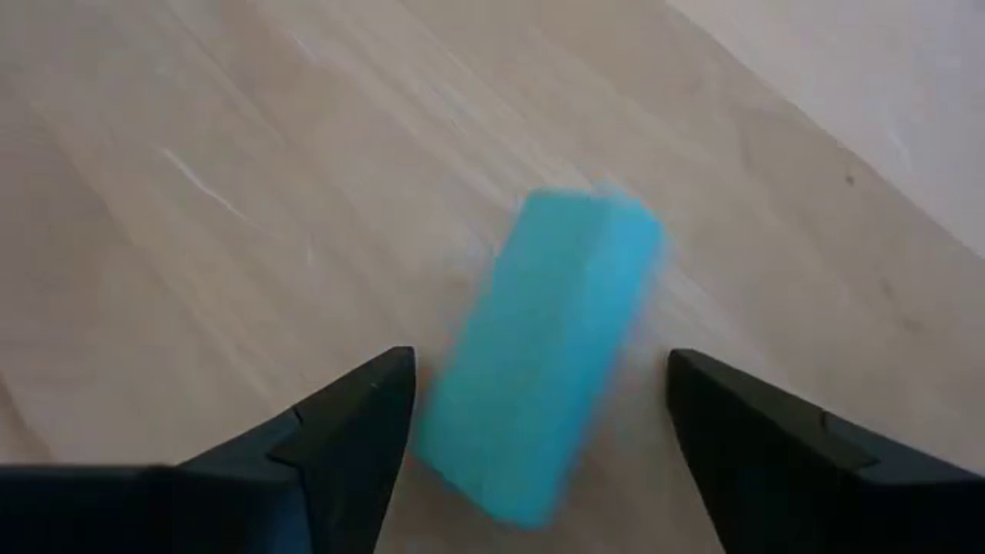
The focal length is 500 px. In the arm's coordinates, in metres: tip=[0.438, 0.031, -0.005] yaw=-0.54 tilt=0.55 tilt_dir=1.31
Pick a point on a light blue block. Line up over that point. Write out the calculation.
Light blue block: at (542, 370)
Spot straight below the gripper: (542, 363)
Error right in the picture ≈ 0.001 m
Error up in the picture ≈ -0.001 m
Picture right, in the arm's axes = (cos(yaw), sin(yaw)) = (cos(-0.54), sin(-0.54)) = (0.858, -0.514)
Picture up, in the arm's axes = (-sin(yaw), cos(yaw)) = (0.514, 0.858)
Move = error right * picture right + error up * picture up = 0.001 * (0.858, -0.514) + (-0.001) * (0.514, 0.858) = (0.000, -0.001) m
New position = tip + move = (0.438, 0.031) + (0.000, -0.001) = (0.438, 0.030) m
Distance to move = sqrt(0.000^2 + (-0.001)^2) = 0.001 m
Lined up before moving (within 0.02 m)? 0.001 < 0.02, so yes
